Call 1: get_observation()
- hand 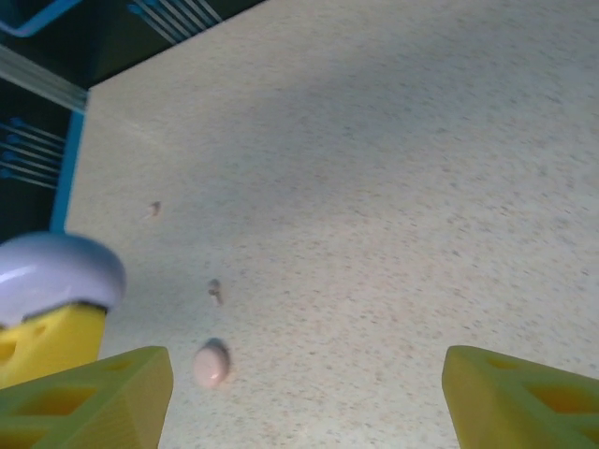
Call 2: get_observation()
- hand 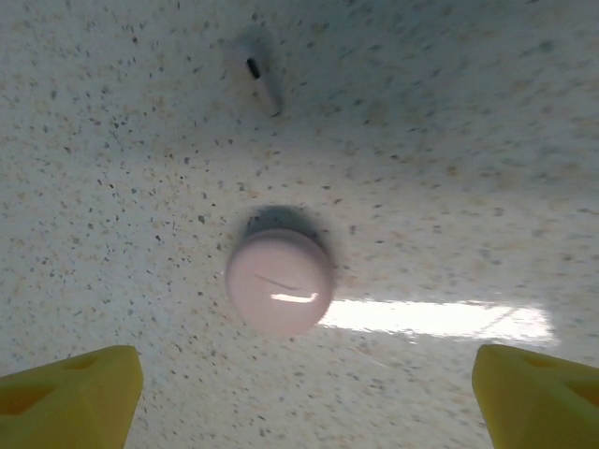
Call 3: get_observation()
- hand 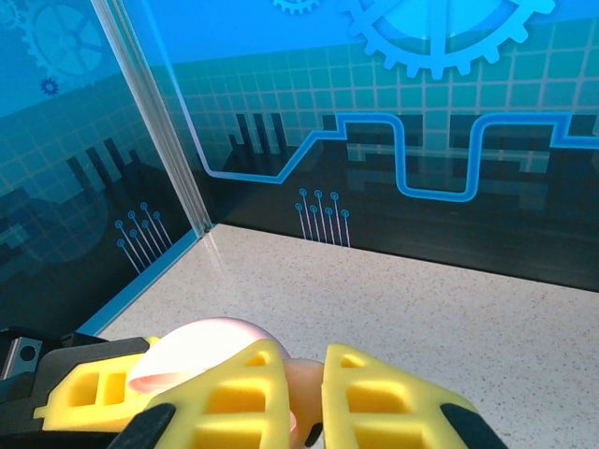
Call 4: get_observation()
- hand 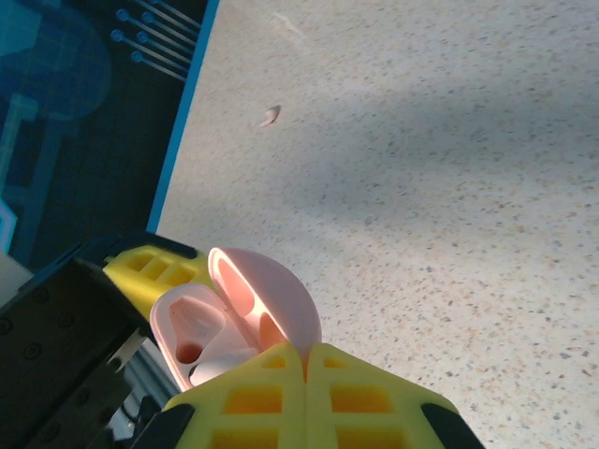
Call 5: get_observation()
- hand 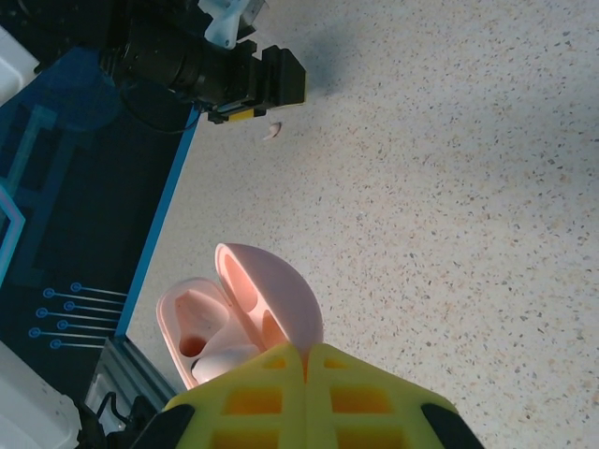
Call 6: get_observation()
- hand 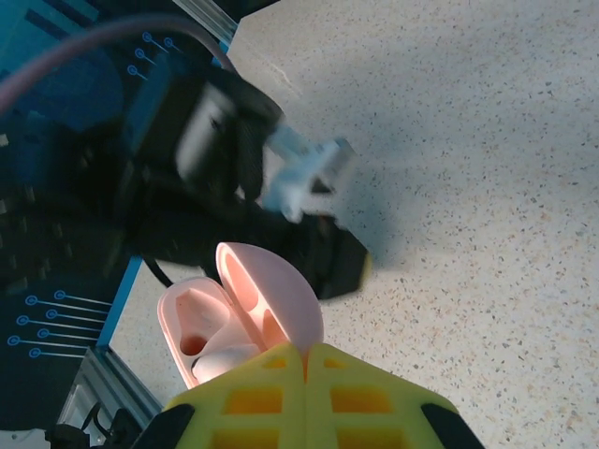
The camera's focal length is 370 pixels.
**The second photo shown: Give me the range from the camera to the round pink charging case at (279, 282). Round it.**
~0.15 metres

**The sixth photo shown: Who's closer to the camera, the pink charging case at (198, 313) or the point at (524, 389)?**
the pink charging case at (198, 313)

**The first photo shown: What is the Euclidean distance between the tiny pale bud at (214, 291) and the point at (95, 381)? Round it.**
~0.42 metres

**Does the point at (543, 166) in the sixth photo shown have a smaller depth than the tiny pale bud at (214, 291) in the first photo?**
yes

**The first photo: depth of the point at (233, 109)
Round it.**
~0.55 metres

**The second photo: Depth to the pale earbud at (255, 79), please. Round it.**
~0.14 metres

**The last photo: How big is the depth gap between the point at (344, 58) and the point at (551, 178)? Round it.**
~0.21 metres

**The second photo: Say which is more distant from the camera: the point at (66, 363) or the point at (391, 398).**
the point at (391, 398)

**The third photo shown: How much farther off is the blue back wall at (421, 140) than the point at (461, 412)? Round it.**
~0.53 metres

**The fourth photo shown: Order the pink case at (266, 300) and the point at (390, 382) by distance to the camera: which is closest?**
the point at (390, 382)

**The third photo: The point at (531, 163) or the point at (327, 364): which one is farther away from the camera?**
the point at (531, 163)

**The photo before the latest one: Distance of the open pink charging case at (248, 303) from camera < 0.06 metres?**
no

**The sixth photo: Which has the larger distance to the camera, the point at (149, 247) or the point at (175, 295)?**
the point at (149, 247)

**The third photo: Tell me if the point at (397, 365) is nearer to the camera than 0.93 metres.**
yes

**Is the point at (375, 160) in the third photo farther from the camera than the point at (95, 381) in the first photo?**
yes

